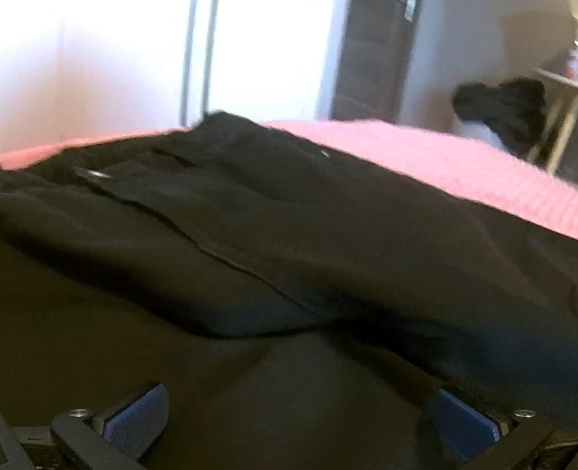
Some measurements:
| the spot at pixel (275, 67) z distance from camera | 1.4 metres |
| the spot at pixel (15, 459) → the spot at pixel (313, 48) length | 1.6 metres |
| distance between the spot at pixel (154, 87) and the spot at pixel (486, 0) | 2.2 metres |
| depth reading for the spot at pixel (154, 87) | 1.2 metres |
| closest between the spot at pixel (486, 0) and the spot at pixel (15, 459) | the spot at pixel (15, 459) |
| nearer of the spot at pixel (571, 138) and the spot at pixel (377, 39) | the spot at pixel (571, 138) |
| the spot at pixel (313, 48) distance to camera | 1.5 metres |
